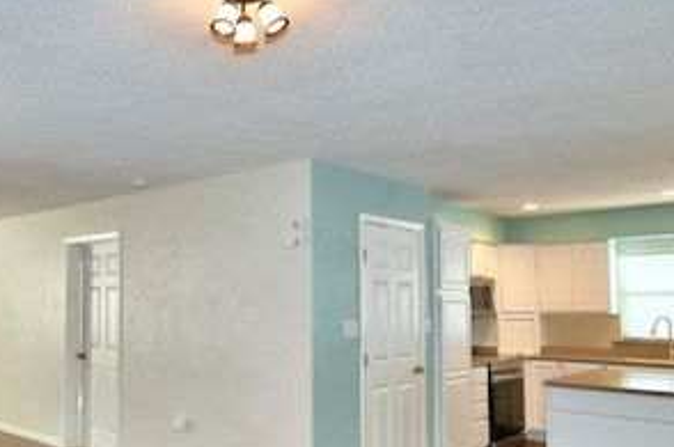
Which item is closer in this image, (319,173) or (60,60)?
(60,60)

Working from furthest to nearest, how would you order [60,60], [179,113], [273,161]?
[273,161], [179,113], [60,60]

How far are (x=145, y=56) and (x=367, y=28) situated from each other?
0.86 metres

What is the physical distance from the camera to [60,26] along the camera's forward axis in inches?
86.4

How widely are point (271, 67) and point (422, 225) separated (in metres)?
3.25

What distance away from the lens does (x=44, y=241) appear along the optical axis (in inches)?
252

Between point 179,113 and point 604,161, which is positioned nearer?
point 179,113

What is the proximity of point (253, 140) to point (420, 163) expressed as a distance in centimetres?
138

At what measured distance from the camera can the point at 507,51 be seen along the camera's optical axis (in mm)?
2761

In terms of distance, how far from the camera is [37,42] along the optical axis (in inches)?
90.7

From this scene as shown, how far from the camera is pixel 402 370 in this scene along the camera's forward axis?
5288 millimetres

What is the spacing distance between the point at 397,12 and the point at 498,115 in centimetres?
148

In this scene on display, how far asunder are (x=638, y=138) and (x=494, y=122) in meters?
1.03

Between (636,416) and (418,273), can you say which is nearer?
(636,416)

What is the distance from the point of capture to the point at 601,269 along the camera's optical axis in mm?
7276

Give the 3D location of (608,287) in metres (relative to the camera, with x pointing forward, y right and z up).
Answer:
(7.23, 2.67, -0.70)

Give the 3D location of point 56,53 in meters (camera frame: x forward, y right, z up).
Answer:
(2.42, -1.11, 0.67)

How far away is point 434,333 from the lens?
19.2 feet

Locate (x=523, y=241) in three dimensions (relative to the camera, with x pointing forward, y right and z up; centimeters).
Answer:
(787, 202, -25)

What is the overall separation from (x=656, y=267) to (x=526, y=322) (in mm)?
1330

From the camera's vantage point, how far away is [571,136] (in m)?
4.16

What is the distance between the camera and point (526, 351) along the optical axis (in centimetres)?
754

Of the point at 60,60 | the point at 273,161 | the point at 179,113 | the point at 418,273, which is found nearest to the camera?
the point at 60,60
